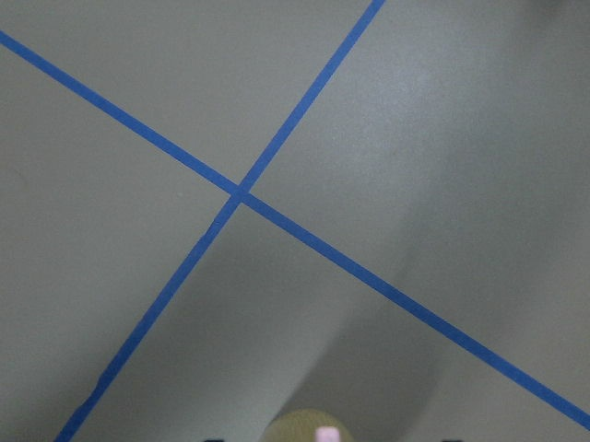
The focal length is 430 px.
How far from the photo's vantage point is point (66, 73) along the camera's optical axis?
1.246ft

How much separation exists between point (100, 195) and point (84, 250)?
0.047 meters

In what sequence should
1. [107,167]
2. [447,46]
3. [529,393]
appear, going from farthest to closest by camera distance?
[447,46] → [107,167] → [529,393]

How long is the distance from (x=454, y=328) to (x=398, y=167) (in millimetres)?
138

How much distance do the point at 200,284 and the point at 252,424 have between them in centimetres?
11.4

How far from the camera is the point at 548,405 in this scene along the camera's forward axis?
0.325 m

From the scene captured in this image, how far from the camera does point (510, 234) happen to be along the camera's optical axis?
0.352 metres

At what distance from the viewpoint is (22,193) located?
0.358 meters

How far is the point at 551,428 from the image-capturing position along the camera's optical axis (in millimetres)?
322

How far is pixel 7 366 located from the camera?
1.083 ft

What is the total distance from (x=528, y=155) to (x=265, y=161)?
0.226 metres

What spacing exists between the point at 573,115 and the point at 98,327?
43.9 cm

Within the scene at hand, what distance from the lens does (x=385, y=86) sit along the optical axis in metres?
0.378

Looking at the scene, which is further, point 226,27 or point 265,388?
point 226,27

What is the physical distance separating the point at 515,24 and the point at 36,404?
0.518 metres

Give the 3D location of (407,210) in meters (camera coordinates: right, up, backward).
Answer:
(0.092, 0.008, -0.355)

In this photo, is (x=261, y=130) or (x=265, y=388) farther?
(x=261, y=130)

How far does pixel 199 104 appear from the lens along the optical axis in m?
0.374

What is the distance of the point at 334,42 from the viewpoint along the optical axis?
1.267 ft

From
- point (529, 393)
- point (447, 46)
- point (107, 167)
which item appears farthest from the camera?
point (447, 46)

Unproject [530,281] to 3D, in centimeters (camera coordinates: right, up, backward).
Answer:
(18.9, -5.0, -34.4)

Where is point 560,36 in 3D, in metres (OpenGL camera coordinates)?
(0.243, 0.168, -0.388)

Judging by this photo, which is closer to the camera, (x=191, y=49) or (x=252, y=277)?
(x=252, y=277)
